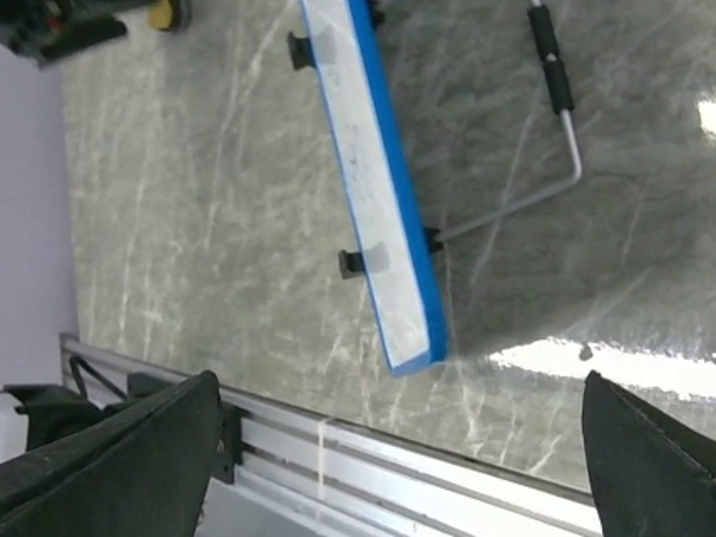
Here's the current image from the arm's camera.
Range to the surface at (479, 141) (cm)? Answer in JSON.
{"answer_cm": 36.8}

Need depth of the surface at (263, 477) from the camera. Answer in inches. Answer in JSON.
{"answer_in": 21.5}

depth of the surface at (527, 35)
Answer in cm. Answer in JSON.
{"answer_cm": 34.3}

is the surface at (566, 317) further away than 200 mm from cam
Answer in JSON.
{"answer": true}

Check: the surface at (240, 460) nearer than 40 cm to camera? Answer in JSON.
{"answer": false}

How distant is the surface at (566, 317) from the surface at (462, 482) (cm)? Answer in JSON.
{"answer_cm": 12.8}

